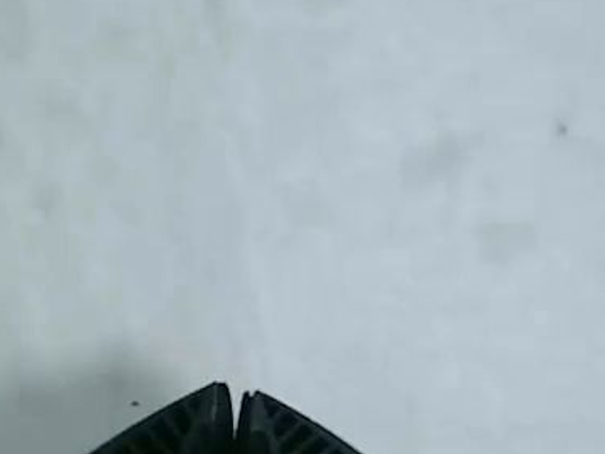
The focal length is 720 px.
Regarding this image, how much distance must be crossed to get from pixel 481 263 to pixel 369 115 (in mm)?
43

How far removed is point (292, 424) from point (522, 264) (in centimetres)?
8.0

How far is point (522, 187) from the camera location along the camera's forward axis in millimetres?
176

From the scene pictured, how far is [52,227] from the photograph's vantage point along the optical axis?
14.3 cm

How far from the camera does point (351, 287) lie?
6.23 inches

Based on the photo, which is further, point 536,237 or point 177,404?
point 536,237

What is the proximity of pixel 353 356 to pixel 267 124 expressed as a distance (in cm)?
5.4

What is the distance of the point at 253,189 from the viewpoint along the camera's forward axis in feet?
0.515

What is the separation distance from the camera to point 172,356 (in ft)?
0.472

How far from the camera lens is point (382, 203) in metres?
0.165

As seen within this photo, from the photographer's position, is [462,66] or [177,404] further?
[462,66]

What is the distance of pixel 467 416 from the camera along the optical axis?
0.522ft

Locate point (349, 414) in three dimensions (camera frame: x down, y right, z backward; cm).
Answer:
(4.0, 1.0, -15.2)

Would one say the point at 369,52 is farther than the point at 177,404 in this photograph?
Yes

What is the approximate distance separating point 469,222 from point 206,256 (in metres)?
0.062

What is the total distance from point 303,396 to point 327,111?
0.064 meters

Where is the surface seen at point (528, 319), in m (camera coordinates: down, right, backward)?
(0.021, 0.052, -0.169)

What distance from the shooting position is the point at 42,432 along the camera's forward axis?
0.134 m

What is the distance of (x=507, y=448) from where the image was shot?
160 millimetres

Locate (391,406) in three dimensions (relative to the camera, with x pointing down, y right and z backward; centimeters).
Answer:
(3.9, 1.9, -15.5)
